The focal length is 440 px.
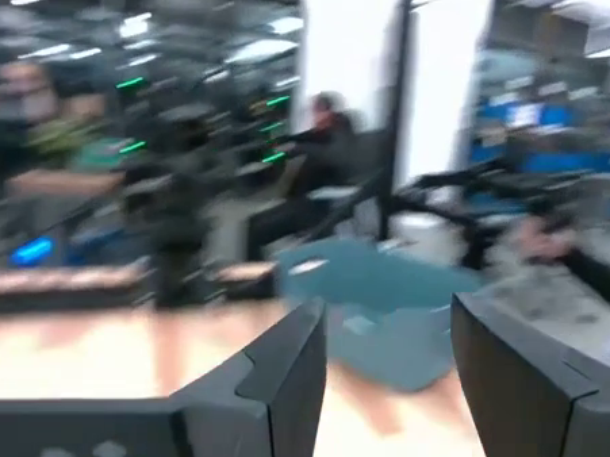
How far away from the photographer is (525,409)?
6.6cm

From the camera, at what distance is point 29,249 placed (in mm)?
2231

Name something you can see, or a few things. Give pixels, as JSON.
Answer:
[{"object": "teal tray", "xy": [383, 311]}]

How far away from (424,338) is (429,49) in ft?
12.868

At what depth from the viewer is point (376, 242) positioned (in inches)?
32.10

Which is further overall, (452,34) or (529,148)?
(452,34)

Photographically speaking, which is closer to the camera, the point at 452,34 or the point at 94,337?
the point at 94,337

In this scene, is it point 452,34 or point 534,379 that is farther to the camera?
point 452,34

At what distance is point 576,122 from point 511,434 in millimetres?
5358

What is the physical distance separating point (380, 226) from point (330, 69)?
11.970 feet

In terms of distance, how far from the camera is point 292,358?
0.070 meters

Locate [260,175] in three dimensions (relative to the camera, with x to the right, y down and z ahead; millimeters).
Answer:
(-61, -75, 624)

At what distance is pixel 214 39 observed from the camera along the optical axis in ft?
13.462

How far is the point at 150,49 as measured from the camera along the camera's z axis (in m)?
3.997

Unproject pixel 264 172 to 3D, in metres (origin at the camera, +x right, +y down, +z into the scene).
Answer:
(-0.055, -0.079, 0.626)

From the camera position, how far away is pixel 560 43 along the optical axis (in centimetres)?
438.5

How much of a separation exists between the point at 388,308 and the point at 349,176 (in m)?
1.674

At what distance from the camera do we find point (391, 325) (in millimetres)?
494
